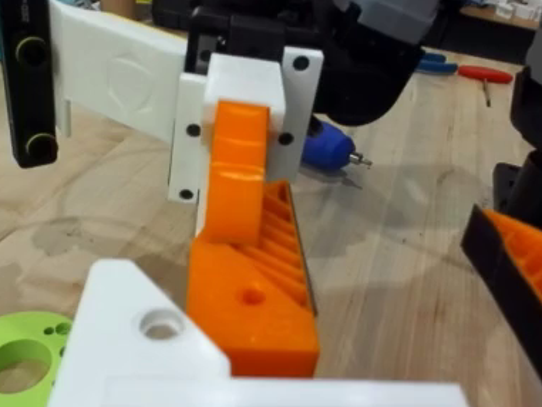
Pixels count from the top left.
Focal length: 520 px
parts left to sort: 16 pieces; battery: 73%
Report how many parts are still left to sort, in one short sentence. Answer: There are 16 pieces left to sort.
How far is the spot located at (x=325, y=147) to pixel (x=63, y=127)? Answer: ~0.309 m.
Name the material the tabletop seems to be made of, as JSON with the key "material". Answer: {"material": "wood"}
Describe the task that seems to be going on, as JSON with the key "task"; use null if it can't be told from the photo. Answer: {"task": null}
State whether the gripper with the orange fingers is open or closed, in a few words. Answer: It's open.
